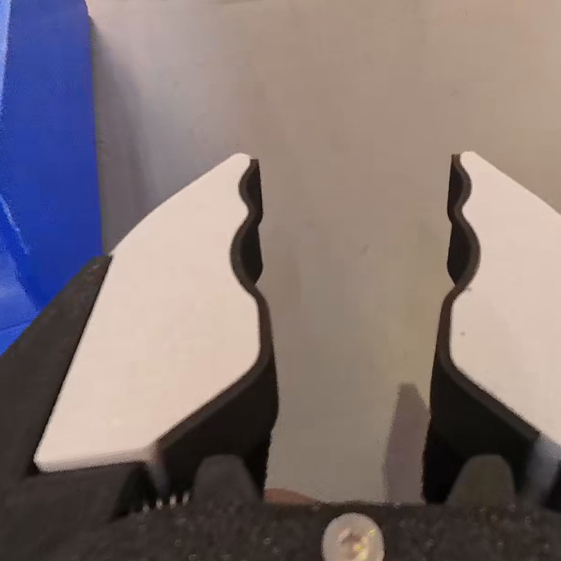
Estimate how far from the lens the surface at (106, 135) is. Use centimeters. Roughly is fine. approximately 27 centimeters
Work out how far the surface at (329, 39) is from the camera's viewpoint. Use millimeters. approximately 296 millimeters
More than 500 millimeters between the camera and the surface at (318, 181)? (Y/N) N
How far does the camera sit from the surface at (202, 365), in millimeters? approximately 77 millimeters
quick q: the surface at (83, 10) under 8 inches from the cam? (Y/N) N
